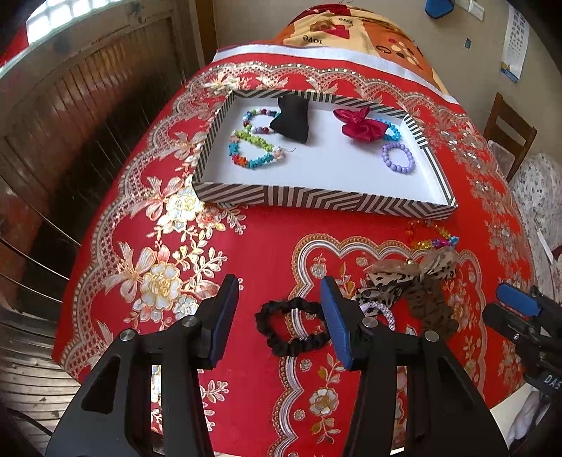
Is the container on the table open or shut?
It is open at the top.
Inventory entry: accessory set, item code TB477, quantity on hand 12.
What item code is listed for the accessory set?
The item code is TB477.
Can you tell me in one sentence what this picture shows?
A robot's dark gripper fingers reach over a table with a red floral cloth, where bracelets and hair accessories lie in and around a white tray with striped sides.
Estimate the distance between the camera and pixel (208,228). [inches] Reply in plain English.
9.1 in or so.
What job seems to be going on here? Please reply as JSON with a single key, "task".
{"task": "putting bracelets and hair accessories into a tray"}
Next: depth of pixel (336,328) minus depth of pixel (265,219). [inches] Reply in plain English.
That's about -6.0 in.
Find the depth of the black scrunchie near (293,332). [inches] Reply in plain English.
Its depth is about 7.2 in.
